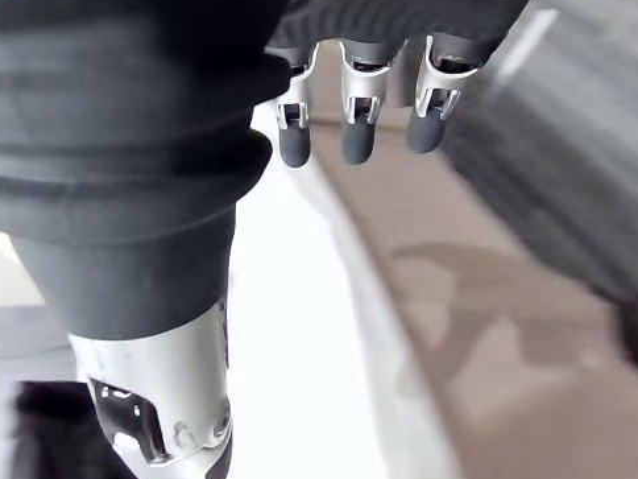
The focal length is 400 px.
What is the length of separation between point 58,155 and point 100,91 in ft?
0.035

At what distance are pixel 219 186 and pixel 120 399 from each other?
0.046 meters

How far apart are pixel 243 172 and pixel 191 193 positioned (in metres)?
0.011

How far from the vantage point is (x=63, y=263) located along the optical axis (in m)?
0.061

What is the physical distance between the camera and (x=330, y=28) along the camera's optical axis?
0.086m

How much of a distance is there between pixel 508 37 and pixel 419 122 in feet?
1.988

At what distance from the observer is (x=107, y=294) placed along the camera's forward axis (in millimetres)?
65

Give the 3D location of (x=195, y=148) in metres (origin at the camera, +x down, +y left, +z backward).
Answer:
(-0.014, 0.018, -0.059)

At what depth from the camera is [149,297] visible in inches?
2.62

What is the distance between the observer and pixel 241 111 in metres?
0.061

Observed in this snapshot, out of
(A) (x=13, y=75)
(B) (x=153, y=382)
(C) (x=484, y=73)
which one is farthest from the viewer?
(C) (x=484, y=73)

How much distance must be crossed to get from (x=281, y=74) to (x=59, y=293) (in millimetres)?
53

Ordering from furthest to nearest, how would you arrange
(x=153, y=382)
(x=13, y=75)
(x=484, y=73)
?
1. (x=484, y=73)
2. (x=153, y=382)
3. (x=13, y=75)

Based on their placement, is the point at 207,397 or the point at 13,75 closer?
the point at 13,75

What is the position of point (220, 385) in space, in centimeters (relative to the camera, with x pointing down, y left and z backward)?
(3.3, 2.2, -8.7)

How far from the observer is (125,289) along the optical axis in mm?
65

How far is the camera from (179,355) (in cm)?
7.5

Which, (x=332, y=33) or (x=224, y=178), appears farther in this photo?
(x=332, y=33)

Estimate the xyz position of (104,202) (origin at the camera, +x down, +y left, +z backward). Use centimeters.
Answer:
(-0.5, 3.0, -5.5)

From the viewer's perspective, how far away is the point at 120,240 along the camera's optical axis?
0.195 feet

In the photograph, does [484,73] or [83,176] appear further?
[484,73]

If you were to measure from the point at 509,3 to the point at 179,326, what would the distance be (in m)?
0.090

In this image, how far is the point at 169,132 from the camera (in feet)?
0.181
